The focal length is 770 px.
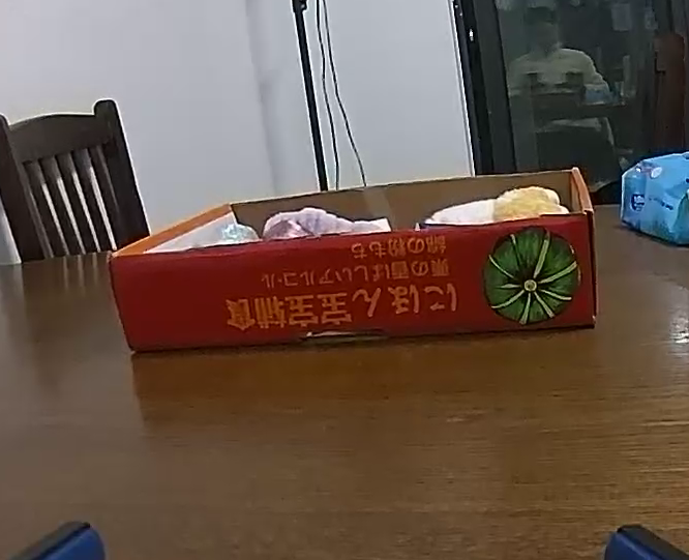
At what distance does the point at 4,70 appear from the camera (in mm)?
1195

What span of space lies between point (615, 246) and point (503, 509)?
16.81 inches

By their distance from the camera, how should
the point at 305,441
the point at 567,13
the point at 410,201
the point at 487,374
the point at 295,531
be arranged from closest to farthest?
the point at 295,531 < the point at 305,441 < the point at 487,374 < the point at 410,201 < the point at 567,13

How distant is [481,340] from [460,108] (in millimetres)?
1714

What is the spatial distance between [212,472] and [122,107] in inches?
53.39

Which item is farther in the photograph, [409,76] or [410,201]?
[409,76]

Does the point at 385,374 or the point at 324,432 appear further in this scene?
the point at 385,374

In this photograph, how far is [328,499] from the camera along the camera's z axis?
0.990 feet

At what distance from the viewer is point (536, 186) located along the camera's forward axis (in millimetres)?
642

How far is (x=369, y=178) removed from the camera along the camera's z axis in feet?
7.104

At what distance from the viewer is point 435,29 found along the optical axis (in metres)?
2.036

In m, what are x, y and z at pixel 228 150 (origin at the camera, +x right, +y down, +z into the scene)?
(-0.309, -0.346, 2.021)

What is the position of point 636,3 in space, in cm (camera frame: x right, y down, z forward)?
(83.2, -81.2, 201.4)

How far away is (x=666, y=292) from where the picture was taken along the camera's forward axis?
49.5 centimetres

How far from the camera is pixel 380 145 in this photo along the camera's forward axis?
2.146 metres

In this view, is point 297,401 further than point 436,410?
Yes

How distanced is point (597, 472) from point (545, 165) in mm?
2020

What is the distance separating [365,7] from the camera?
205.4cm

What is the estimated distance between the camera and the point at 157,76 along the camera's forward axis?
5.539 feet

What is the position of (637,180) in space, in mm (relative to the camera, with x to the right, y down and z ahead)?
(275, -97, 686)

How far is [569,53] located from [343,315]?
1.873 metres

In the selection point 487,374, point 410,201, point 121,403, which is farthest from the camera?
point 410,201

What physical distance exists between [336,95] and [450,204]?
1.519 m
